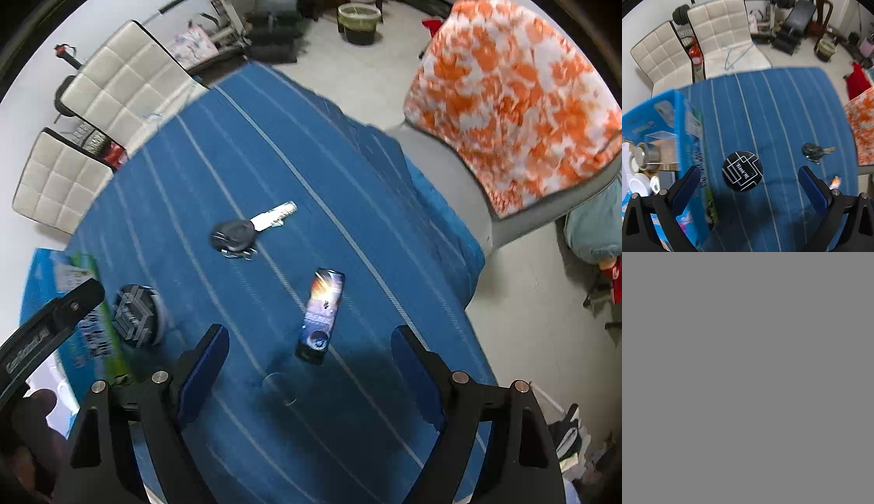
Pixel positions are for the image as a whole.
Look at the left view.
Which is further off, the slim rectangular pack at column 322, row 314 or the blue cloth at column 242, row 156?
blue cloth
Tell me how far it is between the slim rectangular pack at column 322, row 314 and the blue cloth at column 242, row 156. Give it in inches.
7
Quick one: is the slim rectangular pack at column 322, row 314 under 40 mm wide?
yes
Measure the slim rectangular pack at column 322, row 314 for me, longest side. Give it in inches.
3
